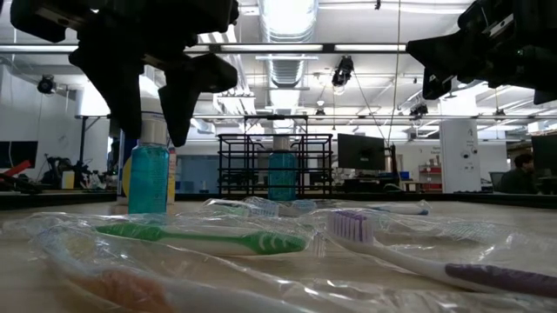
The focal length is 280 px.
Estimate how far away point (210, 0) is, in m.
0.223
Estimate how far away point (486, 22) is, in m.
0.382
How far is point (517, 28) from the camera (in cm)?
29.8
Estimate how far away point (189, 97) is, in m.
0.266
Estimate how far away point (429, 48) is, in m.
0.380
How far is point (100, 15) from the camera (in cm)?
19.9
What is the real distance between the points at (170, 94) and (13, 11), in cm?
11.9
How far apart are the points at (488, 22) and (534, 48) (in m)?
0.066
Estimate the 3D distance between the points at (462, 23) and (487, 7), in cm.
4.3
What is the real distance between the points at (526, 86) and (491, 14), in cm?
11.2
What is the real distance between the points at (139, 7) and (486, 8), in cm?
42.6
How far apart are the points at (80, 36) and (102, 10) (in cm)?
2.6
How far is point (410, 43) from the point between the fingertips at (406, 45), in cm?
0.6
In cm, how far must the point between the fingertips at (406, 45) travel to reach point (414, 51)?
1.4
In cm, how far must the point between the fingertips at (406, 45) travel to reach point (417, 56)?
2.0
